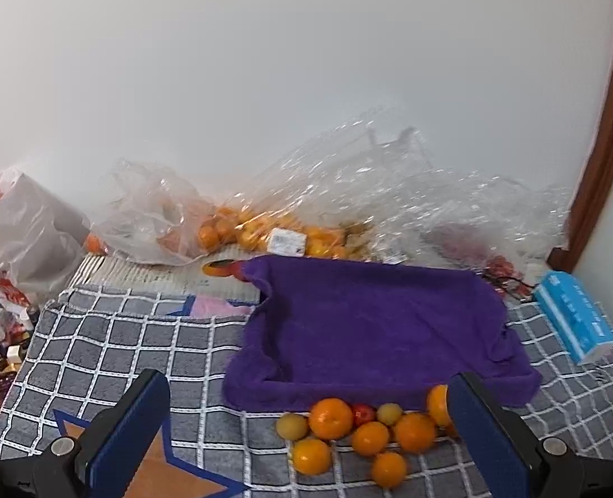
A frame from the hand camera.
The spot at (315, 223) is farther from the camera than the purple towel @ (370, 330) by 11.3 centimetres.
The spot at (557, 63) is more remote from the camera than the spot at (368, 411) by 15.3 centimetres.
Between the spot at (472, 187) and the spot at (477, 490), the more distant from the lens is the spot at (472, 187).
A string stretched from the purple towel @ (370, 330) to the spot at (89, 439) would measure 37.7 centimetres.
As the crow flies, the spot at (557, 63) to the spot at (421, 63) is 29.6 centimetres.
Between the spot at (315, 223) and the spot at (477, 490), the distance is 41.8 centimetres.
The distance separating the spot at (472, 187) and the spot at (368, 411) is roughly 29.3 centimetres.
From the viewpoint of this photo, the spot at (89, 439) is 6.3 centimetres away.
